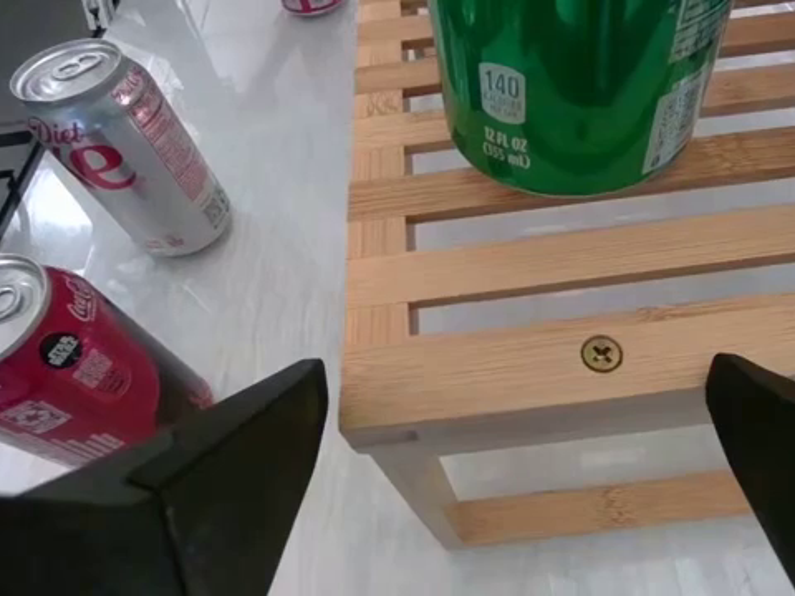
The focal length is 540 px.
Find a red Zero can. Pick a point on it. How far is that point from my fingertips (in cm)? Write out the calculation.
Where the fingertips would meet: pixel (528, 392), depth ≈ 10.9 cm
Red Zero can: pixel (67, 383), depth ≈ 19.7 cm
Ahead = object depth - fingertip depth = 19.7 - 10.9 = 8.8 cm
Right of the fingertips ≈ -16.3 cm
Down from the fingertips ≈ 1.2 cm
Distance = sqrt(ahead^2 + right^2 + down^2) = sqrt(8.8^2 + (-16.3)^2 + 1.2^2) = 18.6 cm
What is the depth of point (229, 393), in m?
0.30
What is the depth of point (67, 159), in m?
0.29
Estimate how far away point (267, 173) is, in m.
0.40
